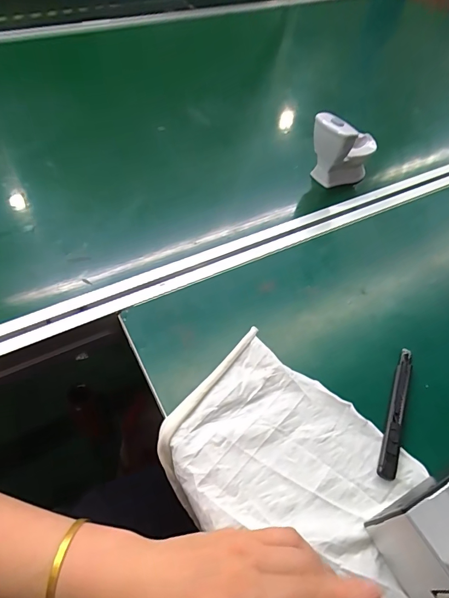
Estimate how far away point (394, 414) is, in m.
0.364
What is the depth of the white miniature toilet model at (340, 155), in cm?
58.0
